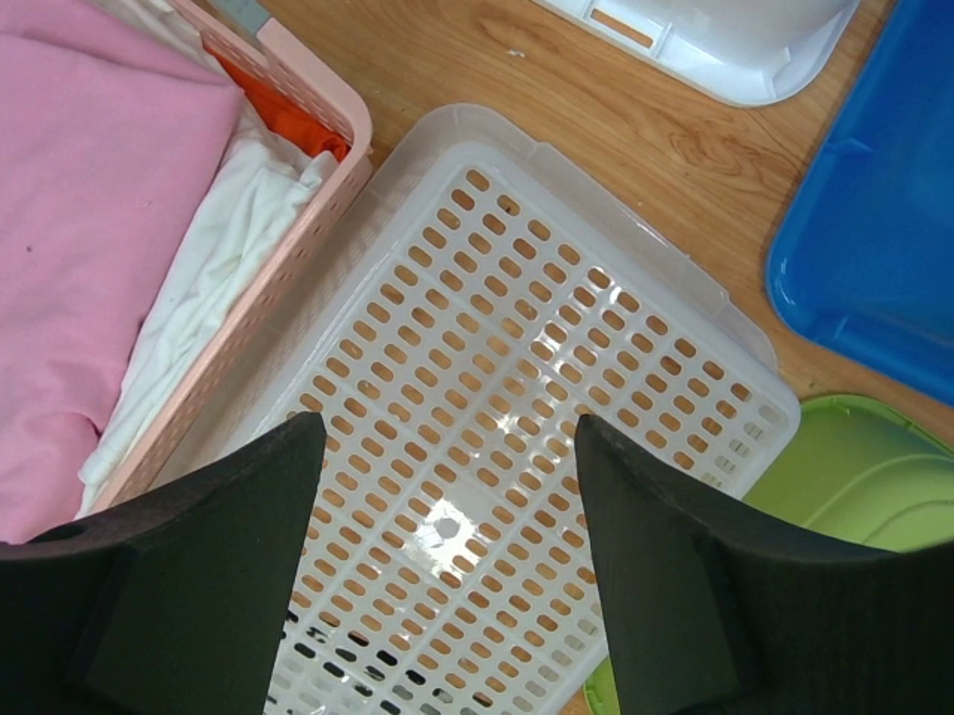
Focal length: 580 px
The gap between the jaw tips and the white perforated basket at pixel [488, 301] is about 9.7 cm.
